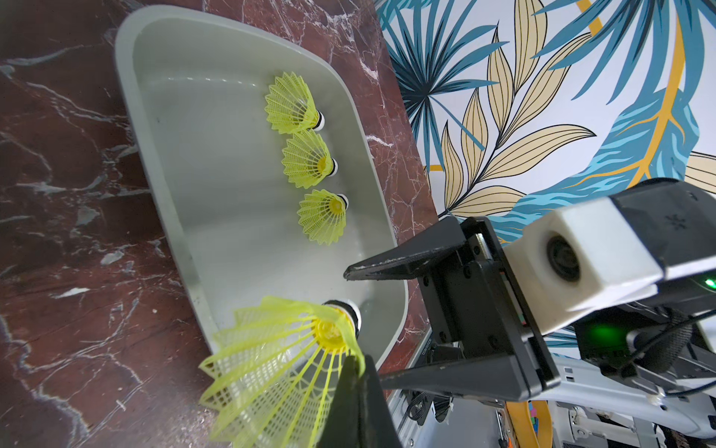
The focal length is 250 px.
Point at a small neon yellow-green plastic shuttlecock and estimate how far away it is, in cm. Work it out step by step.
Position in the image: (294, 115)
Edges: (267, 119), (311, 96)
Apparent span = sqrt((311 - 267)^2 + (119 - 96)^2) = 50 px
Real span: about 6.2 cm
Depth = focal length * real span / apparent span = 250 * 6.2 / 50 = 31.0 cm
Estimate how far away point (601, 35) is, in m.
0.458
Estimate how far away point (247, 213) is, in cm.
26.6
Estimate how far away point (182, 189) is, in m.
0.223
